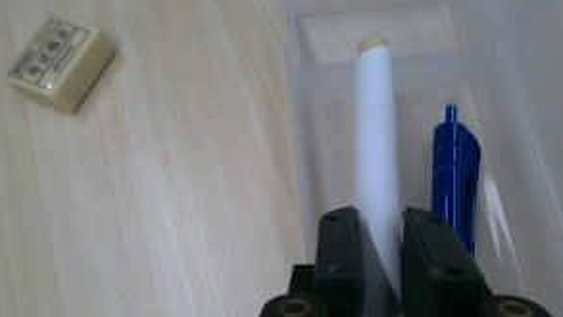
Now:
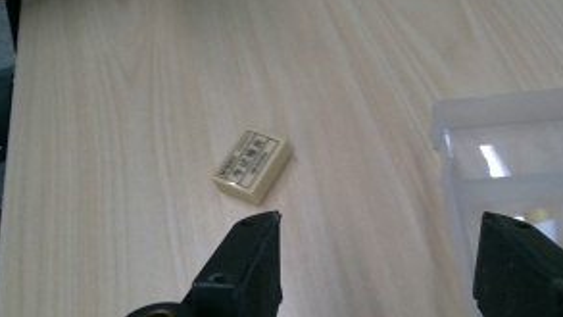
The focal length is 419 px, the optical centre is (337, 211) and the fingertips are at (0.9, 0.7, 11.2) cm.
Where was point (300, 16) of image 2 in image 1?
out of view
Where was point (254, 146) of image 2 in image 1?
[57, 38]
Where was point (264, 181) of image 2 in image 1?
[73, 81]
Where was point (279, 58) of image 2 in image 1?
out of view
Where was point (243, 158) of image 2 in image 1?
[42, 52]
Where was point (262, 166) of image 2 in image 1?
[67, 61]
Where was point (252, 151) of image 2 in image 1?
[55, 44]
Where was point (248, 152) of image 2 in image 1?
[50, 45]
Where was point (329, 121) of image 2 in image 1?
[164, 11]
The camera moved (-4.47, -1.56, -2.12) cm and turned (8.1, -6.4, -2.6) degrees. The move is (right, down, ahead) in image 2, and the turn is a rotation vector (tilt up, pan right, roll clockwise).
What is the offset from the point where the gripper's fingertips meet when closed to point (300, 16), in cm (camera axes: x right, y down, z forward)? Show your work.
Match in image 1: out of view, so can't triangulate
Depth ≈ 25.0 cm
Right of the camera = (x - centre x) * depth / focal length = (300 - 337) * 25.0 / 419 = -2.2 cm
Down from the camera = (y - centre y) * depth / focal length = (16 - 211) * 25.0 / 419 = -11.6 cm
From the fingertips = (right, down, depth) - fingertips = (-2.2, -11.6, 25.0) - (0.9, 0.7, 11.2) = (-3.1, -12.3, 13.8) cm
Between the fingers? no
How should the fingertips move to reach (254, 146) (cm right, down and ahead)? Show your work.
Match in image 1: (57, 38)
Lens distortion: small
Corrected for the turn = (57, 38) rotated by (-8.1, 6.4, 2.6) degrees = (137, 102)
Shift in x = 137 - 254 = -117 px
Pixels from centre = 137 - 337 = -200 px
Depth = (focal length * move right - pixels from centre * move ahead) / shift = (419 * (-4.47) - (-200) * (-2.12)) / (-117) = (-1872.93 - 424) / (-117) = -2296.93 / (-117) = 19.6 cm
Right of the camera = (x - centre x) * depth / focal length = (254 - 337) * 19.6 / 419 = -3.9 cm
Down from the camera = (y - centre y) * depth / focal length = (146 - 211) * 19.6 / 419 = -3.0 cm
From the fingertips = (right, down, depth) - fingertips = (-3.9, -3.0, 19.6) - (0.9, 0.7, 11.2) = (-4.8, -3.7, 8.4) cm
Between the fingers? no
